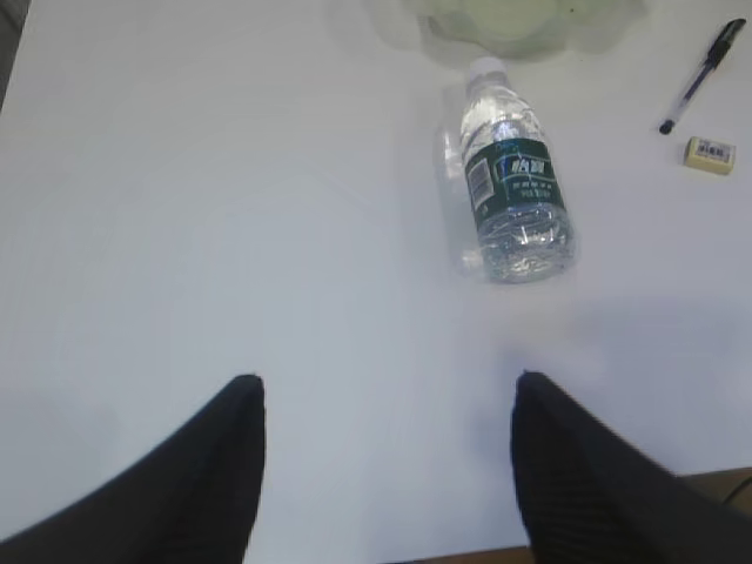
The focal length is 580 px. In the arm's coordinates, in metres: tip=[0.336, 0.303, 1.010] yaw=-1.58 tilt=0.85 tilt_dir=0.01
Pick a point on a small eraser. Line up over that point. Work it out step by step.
Small eraser: pixel (709, 155)
Where the gripper would land: (392, 511)
Error right in the picture ≈ 0.236 m
Error up in the picture ≈ 0.243 m
Picture right, in the arm's axes = (cos(yaw), sin(yaw)) = (cos(-1.58), sin(-1.58)) = (-0.009, -1.000)
Picture up, in the arm's axes = (-sin(yaw), cos(yaw)) = (1.000, -0.009)
Move = error right · picture right + error up · picture up = 0.236 · (-0.009, -1.000) + 0.243 · (1.000, -0.009) = (0.241, -0.238) m
New position = tip + move = (0.336, 0.303) + (0.241, -0.238) = (0.577, 0.065) m
Length of the move = √(0.241² + (-0.238)²) = 0.339 m
Lined up before moving (within 0.02 m)? 0.339 ≥ 0.02, so no
